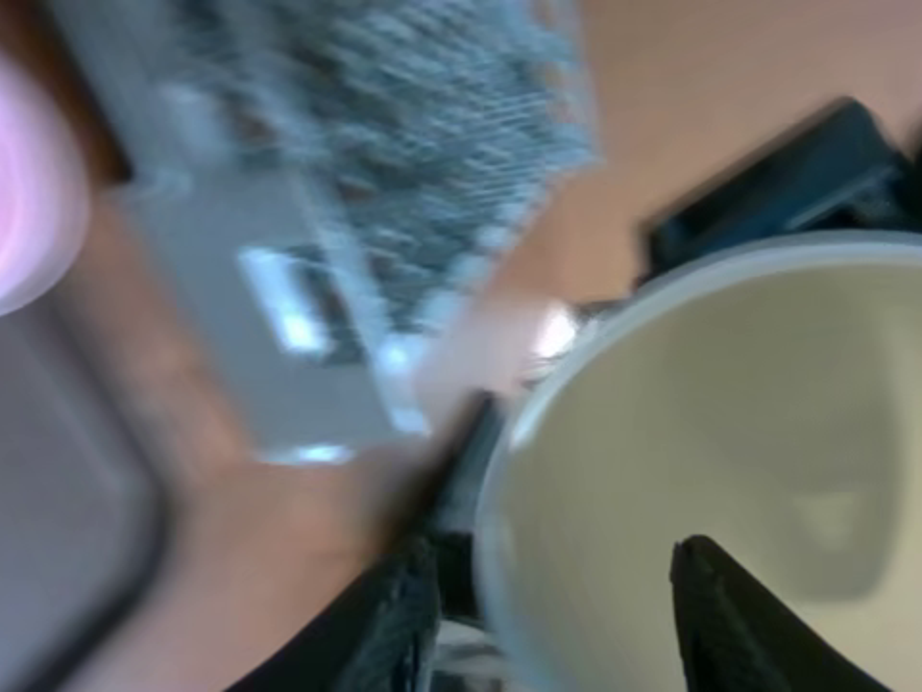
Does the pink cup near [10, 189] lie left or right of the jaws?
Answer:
Left
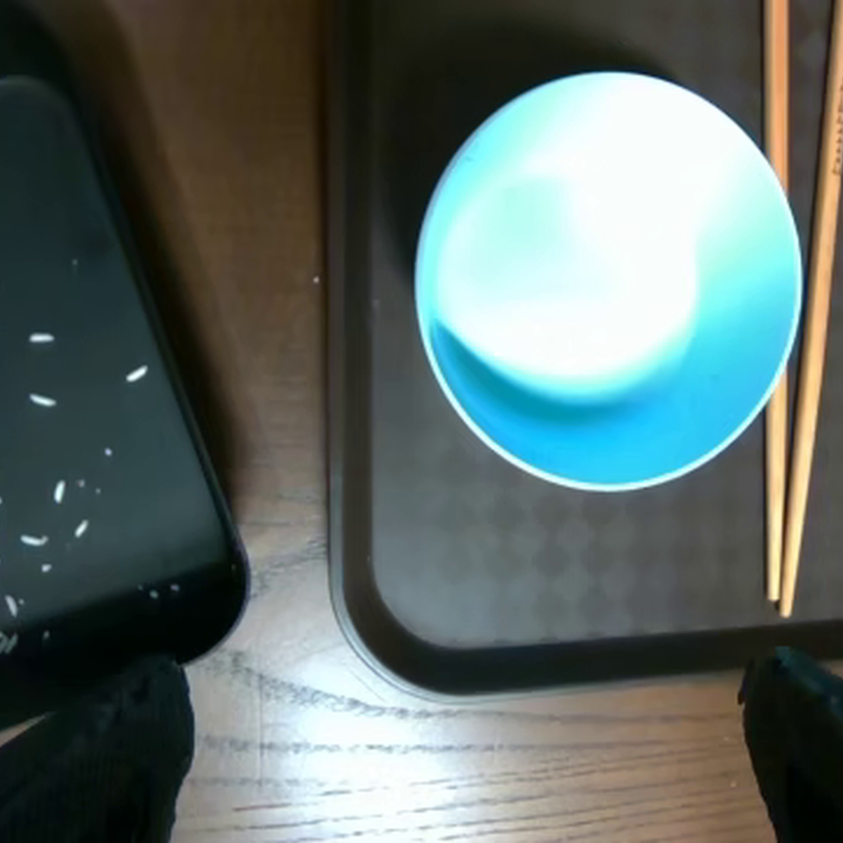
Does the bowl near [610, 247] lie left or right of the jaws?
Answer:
Right
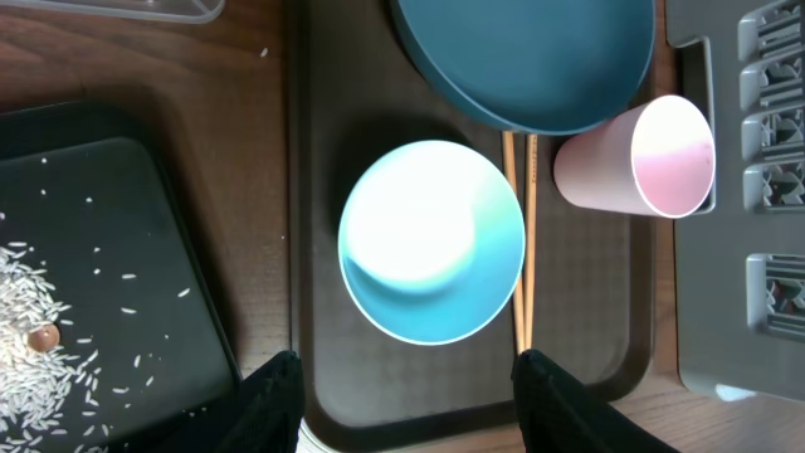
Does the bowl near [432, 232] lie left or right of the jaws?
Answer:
Right
